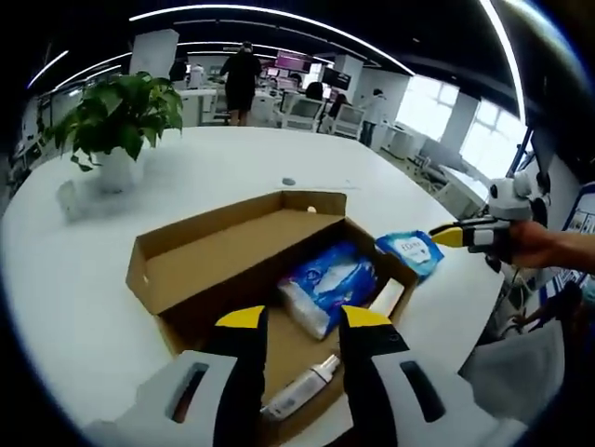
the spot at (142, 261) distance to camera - 0.197 m
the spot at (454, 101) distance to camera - 3.169 m
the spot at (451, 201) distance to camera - 2.069 m
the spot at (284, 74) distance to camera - 3.008 m
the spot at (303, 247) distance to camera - 0.258 m
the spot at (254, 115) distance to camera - 2.605 m
